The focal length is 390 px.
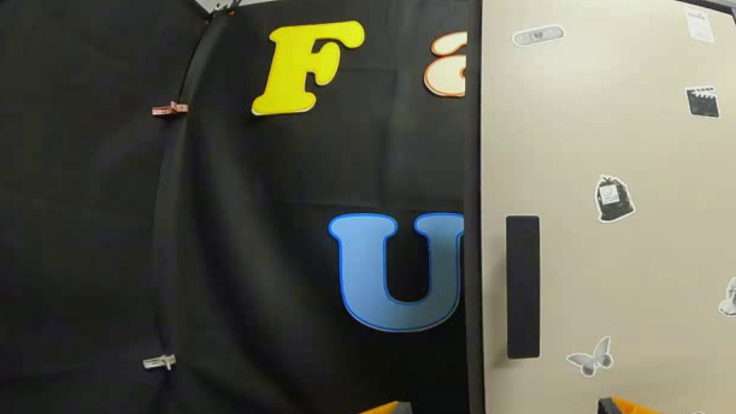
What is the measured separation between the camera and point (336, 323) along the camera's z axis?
0.711 m

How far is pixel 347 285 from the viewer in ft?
2.348

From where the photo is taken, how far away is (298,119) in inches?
30.06

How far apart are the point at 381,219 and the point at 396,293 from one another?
15.4cm

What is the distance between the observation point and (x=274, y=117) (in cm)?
77.9

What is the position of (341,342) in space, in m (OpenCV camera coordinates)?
(-0.065, 0.290, 0.707)

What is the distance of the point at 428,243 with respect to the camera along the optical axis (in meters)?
0.683

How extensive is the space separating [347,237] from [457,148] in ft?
0.906

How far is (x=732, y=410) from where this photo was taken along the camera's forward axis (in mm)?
221

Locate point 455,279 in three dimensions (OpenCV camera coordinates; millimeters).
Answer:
(154, 149, 665)

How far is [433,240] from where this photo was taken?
26.82 inches

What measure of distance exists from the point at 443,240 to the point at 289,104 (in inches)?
17.42

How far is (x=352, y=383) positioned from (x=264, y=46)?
0.830 meters

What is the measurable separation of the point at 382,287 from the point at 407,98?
0.407 meters

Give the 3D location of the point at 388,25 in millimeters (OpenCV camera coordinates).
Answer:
(13, -431, 740)

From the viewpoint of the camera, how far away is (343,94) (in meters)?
0.744

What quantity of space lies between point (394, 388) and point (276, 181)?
1.665 ft

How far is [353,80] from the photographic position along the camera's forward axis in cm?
74.3
